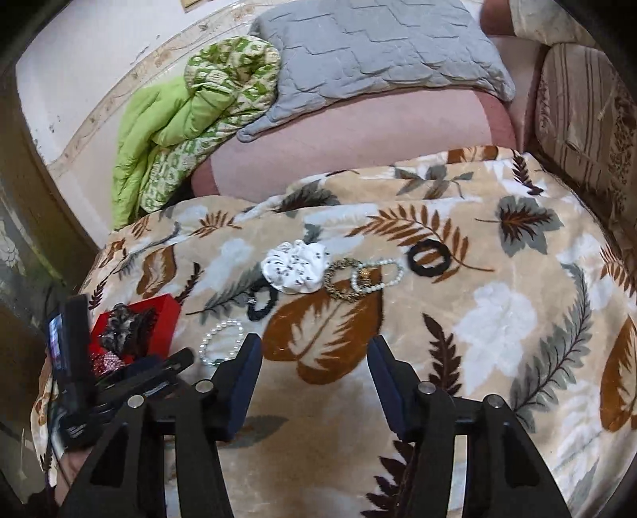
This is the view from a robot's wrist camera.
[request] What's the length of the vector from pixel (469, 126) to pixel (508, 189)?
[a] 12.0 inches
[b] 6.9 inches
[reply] b
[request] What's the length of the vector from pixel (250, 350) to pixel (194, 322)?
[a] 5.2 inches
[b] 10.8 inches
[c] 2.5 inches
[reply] b
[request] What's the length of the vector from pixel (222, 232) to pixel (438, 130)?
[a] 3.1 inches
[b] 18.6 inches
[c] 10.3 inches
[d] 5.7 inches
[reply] b
